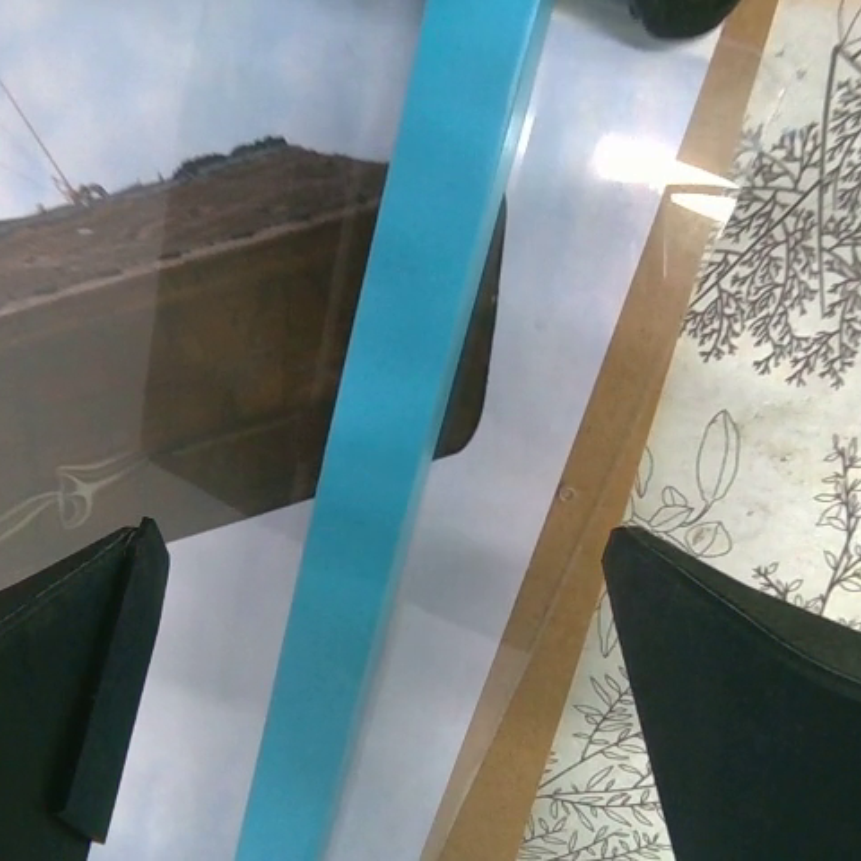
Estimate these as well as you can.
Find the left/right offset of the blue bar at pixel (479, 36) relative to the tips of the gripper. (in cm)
right: 1.7 centimetres

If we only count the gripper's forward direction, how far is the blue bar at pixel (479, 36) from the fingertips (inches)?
roughly 2.3 inches

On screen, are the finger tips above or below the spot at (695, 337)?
below

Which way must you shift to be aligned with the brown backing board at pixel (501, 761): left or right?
right

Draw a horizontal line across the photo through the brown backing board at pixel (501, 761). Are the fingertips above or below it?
above

